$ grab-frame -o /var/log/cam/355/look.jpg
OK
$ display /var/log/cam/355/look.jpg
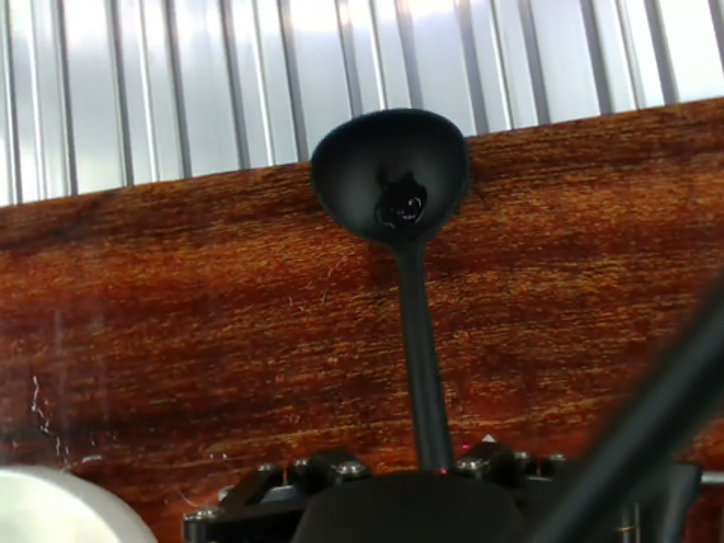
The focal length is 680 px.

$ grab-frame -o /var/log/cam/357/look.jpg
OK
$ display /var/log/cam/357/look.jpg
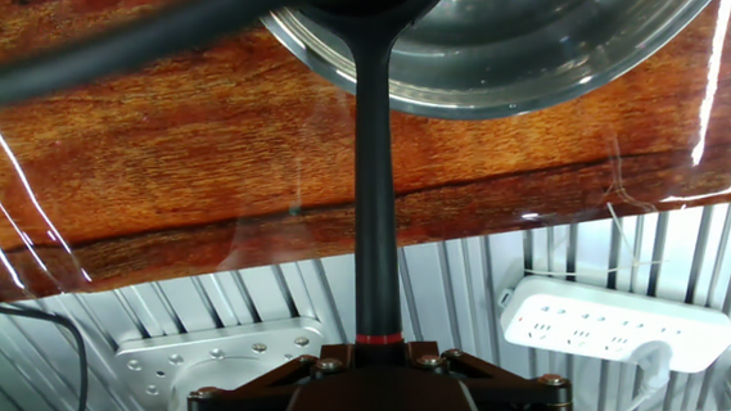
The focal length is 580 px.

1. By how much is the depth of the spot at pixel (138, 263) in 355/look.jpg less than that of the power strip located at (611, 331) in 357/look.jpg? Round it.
4 inches
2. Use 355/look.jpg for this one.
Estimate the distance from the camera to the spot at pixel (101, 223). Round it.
19 inches
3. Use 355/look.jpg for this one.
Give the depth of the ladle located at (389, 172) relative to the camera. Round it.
16 inches
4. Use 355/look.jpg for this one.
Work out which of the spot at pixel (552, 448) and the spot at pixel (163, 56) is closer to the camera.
the spot at pixel (552, 448)
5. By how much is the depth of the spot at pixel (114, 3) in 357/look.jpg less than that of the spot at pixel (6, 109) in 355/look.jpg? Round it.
4 inches
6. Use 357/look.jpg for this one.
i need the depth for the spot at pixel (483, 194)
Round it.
20 inches
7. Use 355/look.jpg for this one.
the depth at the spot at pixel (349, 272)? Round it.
17 inches
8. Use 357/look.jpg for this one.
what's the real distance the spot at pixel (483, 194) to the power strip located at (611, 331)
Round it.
8 inches
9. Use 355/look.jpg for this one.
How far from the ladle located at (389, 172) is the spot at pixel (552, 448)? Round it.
8 inches
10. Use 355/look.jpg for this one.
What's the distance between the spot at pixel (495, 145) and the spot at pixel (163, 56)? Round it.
9 inches
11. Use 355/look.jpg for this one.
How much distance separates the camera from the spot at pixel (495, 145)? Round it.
17 inches
